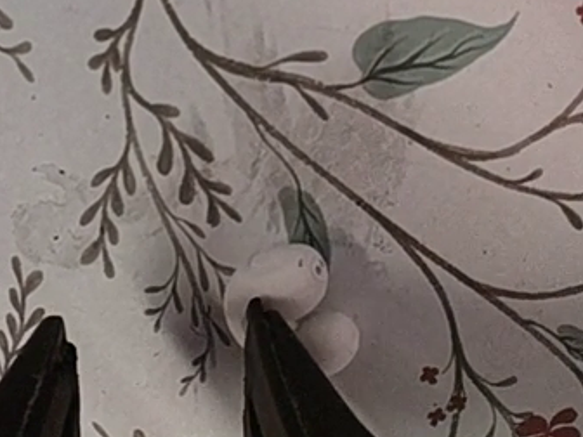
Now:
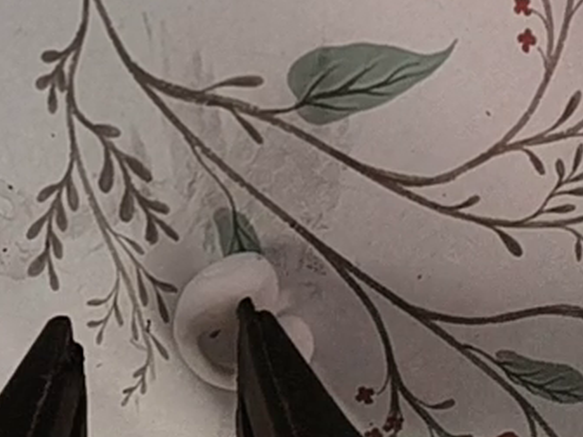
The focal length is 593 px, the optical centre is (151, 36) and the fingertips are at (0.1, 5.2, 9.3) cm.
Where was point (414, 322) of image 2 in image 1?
[479, 299]
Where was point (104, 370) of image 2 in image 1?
[162, 359]
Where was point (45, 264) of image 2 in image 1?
[100, 251]
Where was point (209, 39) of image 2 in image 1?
[270, 13]
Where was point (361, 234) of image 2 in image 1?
[427, 210]
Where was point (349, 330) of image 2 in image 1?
[415, 309]
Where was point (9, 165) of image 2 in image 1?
[60, 149]
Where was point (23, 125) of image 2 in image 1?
[75, 107]
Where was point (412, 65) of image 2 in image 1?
[475, 37]
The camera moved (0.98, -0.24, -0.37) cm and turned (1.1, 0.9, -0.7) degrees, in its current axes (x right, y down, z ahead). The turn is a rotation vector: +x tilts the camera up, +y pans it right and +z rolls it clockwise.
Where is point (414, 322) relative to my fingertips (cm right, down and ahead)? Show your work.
Same point in image 1: (479, 299)
Lens distortion: too large to triangulate
Depth: about 9.7 cm
Right of the camera: about 5.0 cm
Down from the camera: about 5.5 cm
Offset = (right, down, depth) - fingertips = (5.0, 5.5, 9.7) - (0.1, 5.2, 9.3) = (4.9, 0.3, 0.4) cm
If I closed now, would that point be between the fingertips? maybe
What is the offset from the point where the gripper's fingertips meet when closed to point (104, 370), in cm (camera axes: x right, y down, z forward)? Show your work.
Same point in image 1: (162, 359)
Lens distortion: too large to triangulate
Depth: about 11.4 cm
Right of the camera: about -1.0 cm
Down from the camera: about 7.2 cm
Offset = (right, down, depth) - fingertips = (-1.0, 7.2, 11.4) - (0.1, 5.2, 9.3) = (-1.1, 2.0, 2.1) cm
If I closed now, would that point be between the fingertips? no
